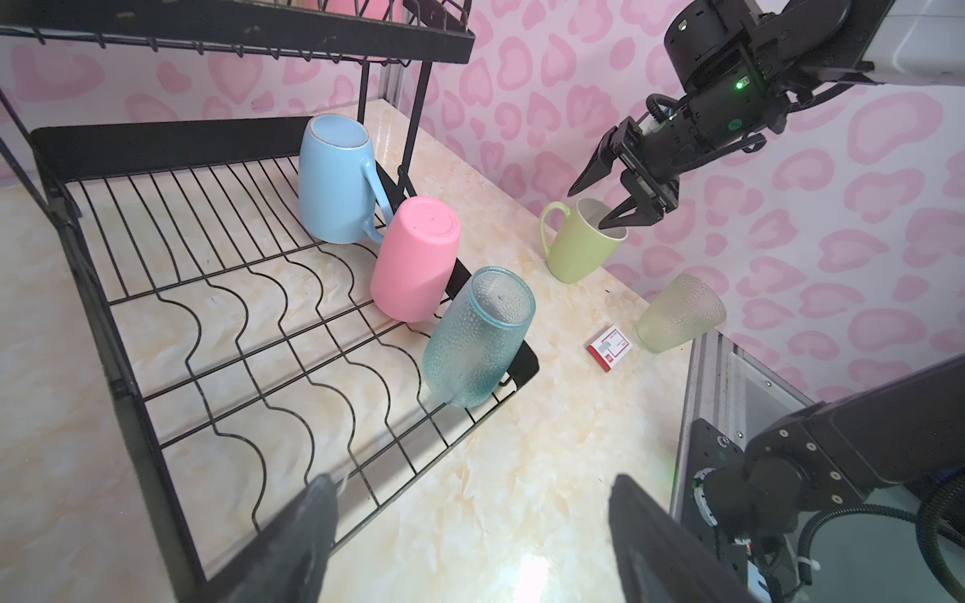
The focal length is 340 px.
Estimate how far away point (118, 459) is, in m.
0.240
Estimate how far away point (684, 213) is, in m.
0.549
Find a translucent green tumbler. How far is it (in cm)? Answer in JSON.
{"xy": [679, 313], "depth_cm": 45.8}
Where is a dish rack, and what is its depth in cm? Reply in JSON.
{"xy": [157, 140], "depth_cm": 34.4}
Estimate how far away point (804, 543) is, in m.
0.383
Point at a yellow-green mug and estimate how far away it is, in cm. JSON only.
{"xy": [576, 250], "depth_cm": 48.0}
